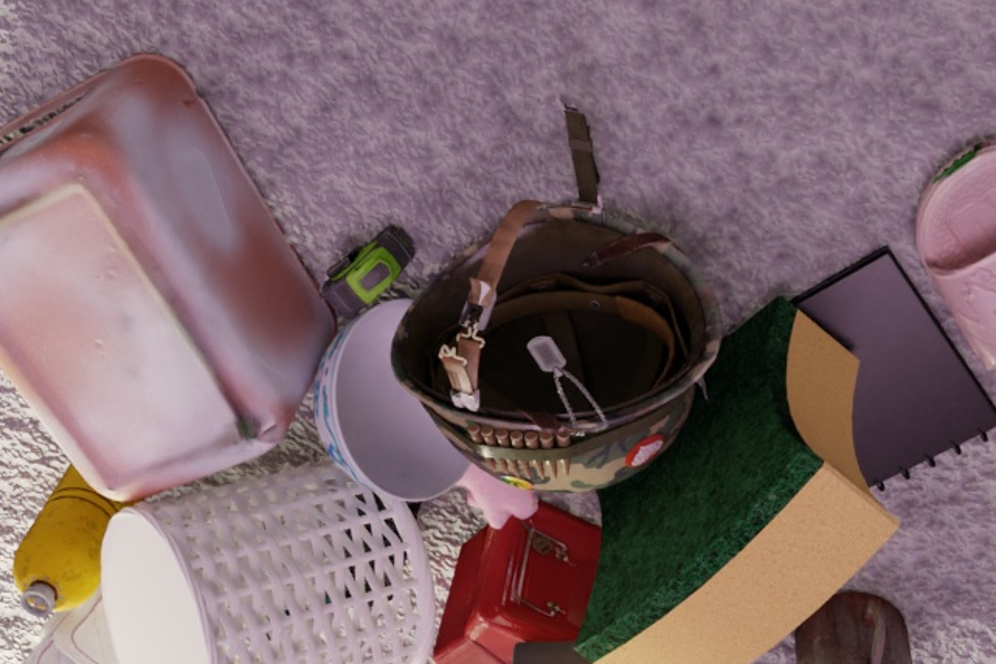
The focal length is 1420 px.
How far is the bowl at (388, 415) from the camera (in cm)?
103.9
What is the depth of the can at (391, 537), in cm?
114.7
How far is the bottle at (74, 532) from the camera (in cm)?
114.0
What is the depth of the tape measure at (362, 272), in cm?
100.7
